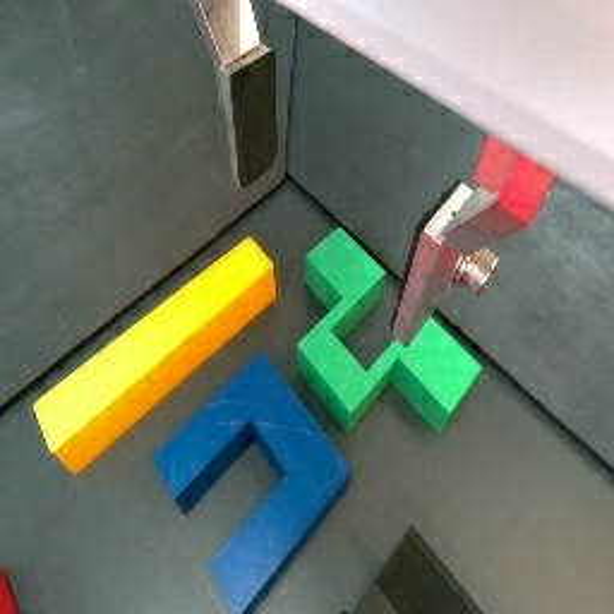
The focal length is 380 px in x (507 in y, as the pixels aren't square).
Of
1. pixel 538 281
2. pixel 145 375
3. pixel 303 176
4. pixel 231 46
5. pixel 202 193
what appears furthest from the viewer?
pixel 303 176

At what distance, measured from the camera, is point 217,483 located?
0.284 metres

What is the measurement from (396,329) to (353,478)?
175mm

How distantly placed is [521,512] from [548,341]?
10.6 cm

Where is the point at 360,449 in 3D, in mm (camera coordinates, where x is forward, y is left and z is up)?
(297, -48, -83)

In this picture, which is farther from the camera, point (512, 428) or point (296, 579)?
point (512, 428)

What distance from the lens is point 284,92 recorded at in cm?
42.9

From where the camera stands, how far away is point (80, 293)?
1.079ft

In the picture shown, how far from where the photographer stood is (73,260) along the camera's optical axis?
0.325 metres

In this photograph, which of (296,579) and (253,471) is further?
(253,471)

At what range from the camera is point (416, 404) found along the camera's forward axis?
0.309 meters

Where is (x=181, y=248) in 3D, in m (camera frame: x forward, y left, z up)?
(0.375, 0.119, 0.046)

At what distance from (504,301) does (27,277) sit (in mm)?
404

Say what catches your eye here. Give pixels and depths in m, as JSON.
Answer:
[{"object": "green block", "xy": [346, 380], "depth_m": 0.291}]

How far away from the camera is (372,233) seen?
0.387 meters

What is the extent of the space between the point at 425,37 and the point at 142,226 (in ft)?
1.110

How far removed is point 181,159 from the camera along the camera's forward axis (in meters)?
0.370

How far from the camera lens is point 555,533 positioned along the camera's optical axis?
26.9 centimetres
